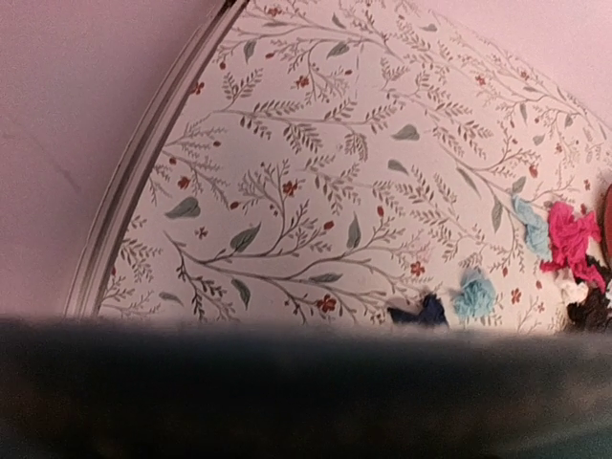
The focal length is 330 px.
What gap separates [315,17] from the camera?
12.76 inches

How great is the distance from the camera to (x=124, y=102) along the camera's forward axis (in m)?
0.283

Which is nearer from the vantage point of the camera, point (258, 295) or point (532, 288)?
point (258, 295)

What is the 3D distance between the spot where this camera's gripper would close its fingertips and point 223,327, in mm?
188

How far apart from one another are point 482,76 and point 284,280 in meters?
0.338

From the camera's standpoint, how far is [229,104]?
297 millimetres

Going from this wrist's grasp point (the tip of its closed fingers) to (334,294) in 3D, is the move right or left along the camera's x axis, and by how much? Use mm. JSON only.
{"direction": "right", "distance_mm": 27}

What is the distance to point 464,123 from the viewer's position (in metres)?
0.319

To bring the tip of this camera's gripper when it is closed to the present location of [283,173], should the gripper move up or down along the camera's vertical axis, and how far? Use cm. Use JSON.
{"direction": "up", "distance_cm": 9.8}

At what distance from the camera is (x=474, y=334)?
28.3 cm

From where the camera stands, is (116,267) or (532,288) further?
(532,288)

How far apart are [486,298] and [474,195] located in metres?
0.107

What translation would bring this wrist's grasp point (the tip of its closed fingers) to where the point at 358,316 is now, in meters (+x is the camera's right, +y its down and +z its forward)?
(0.048, 0.028, 0.183)

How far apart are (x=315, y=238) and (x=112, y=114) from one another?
0.234 metres

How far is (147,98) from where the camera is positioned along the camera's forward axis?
308 mm

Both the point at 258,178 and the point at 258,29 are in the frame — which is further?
the point at 258,29

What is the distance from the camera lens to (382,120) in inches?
12.16

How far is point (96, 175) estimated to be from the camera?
28.5 centimetres

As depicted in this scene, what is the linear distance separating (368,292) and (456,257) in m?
0.097

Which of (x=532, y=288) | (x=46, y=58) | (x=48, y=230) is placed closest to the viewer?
(x=46, y=58)

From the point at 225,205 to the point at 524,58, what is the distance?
1.456ft

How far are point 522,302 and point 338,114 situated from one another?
281 mm

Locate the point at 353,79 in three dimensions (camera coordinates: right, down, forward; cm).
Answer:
(5.2, -15.1, 31.4)

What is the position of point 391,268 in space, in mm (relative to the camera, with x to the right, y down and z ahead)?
(80, 39, 286)

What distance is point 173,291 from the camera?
266 millimetres

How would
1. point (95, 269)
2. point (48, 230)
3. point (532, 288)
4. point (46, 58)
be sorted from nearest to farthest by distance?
point (46, 58) → point (48, 230) → point (95, 269) → point (532, 288)

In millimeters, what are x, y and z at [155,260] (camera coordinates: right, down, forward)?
(-131, 31, 269)
